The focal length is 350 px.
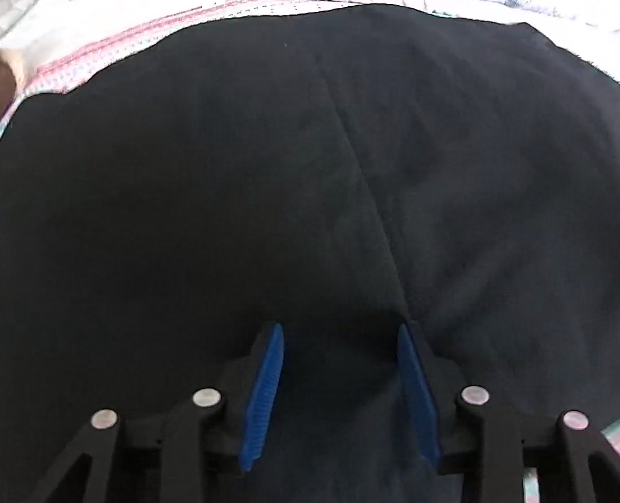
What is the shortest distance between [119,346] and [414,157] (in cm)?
17.1

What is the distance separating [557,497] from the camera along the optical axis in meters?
0.047

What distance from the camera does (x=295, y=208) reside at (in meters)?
0.161

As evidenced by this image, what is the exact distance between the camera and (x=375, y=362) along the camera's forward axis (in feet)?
0.428

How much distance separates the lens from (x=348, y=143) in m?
0.181

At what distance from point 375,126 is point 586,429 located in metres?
0.176

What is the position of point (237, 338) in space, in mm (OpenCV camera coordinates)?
(-29, 35, 138)

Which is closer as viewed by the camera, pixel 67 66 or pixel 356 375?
pixel 356 375

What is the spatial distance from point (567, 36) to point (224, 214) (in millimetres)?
438

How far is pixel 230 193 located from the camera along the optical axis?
0.558 feet

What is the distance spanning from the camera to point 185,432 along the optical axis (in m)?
0.068

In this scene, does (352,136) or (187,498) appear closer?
(187,498)

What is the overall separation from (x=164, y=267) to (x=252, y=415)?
0.324 feet

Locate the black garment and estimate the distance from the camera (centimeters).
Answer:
(330, 204), 16.1 centimeters

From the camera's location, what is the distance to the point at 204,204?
0.169 meters

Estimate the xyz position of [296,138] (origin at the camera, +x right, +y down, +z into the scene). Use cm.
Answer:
(-0.8, -6.1, 18.4)

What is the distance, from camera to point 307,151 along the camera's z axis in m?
0.179

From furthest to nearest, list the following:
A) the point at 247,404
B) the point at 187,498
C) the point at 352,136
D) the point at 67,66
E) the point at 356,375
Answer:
the point at 67,66 > the point at 352,136 > the point at 356,375 > the point at 247,404 > the point at 187,498
